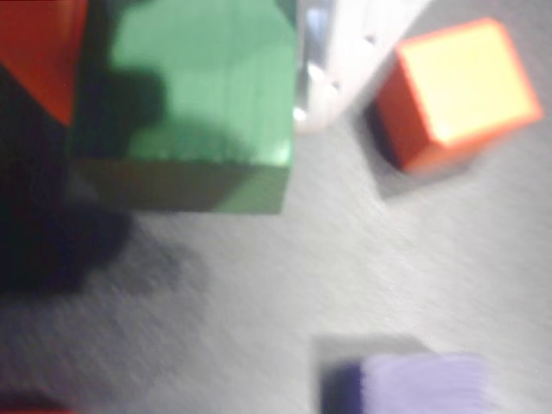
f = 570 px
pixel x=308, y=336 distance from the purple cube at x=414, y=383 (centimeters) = 2.7
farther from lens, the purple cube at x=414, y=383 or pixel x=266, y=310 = pixel x=266, y=310
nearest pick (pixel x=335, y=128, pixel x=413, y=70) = pixel x=413, y=70
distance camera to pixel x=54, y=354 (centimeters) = 10.5
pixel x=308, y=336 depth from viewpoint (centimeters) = 10.9
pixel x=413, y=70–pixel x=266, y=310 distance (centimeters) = 5.3
